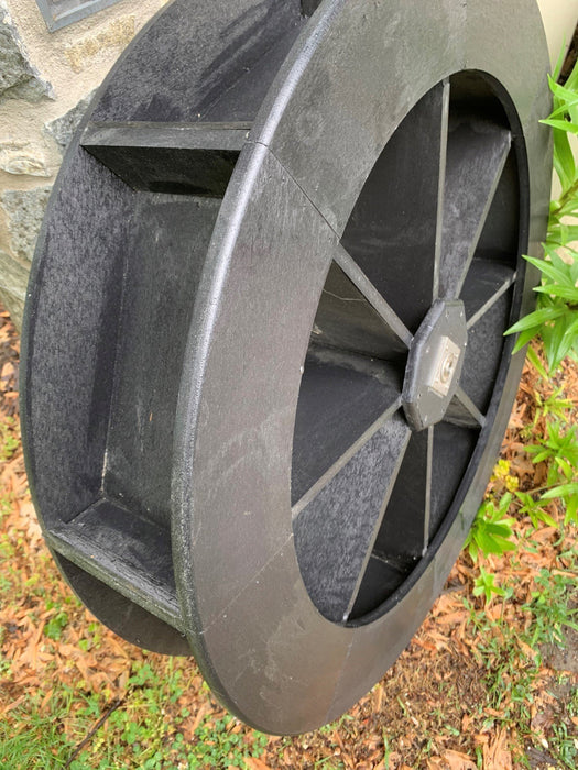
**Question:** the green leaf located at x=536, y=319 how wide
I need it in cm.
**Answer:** Close to 2.0 centimeters.

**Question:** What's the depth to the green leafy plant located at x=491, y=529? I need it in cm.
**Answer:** It's roughly 118.7 centimeters from the lens.

